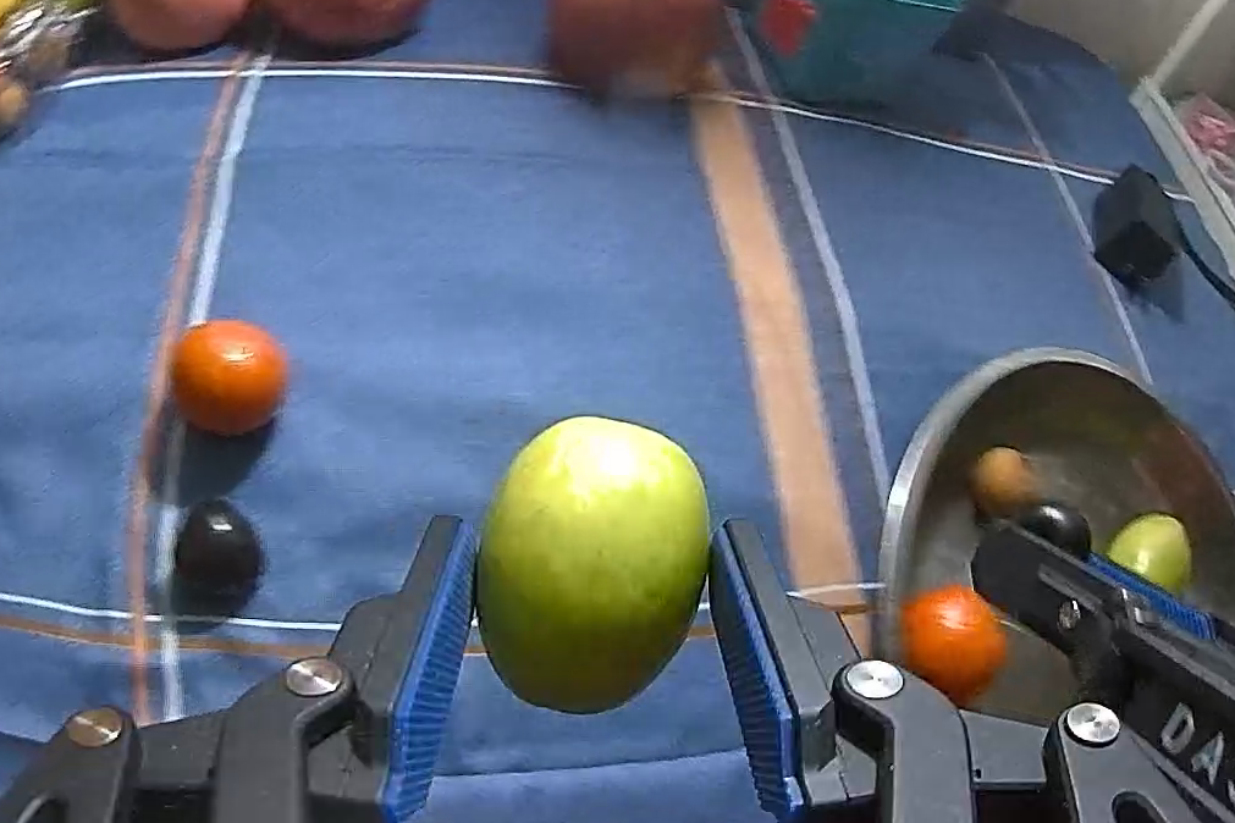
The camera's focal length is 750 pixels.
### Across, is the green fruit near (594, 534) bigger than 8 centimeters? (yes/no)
no

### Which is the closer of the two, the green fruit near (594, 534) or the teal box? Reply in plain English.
Closer: the green fruit

